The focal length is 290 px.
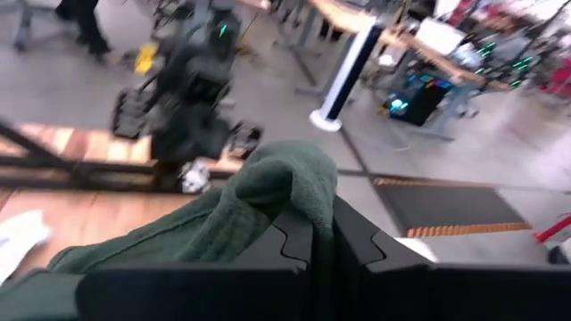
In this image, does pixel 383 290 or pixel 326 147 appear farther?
pixel 326 147

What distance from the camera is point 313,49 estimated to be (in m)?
3.973

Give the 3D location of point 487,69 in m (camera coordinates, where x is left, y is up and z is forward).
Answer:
(-2.042, 0.924, 2.895)

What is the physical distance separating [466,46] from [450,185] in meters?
1.541

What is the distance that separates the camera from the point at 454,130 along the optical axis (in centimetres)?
352.5

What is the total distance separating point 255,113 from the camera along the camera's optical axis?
2379mm

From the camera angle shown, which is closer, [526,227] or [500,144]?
[526,227]

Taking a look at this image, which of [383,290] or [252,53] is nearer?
[383,290]

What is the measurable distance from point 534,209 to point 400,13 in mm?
2548

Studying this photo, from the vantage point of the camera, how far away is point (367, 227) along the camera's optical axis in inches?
2.91

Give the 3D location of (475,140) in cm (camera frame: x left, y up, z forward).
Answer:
(-231.0, 25.5, 349.8)

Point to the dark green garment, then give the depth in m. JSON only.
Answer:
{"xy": [290, 182], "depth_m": 0.098}

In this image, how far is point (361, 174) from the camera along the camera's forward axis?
224.8 centimetres

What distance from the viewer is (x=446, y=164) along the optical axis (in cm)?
282.4

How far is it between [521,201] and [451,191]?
890 millimetres

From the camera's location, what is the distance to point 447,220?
7.137 feet

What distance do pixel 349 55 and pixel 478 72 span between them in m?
1.574

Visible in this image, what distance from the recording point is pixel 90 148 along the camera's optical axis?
0.641m
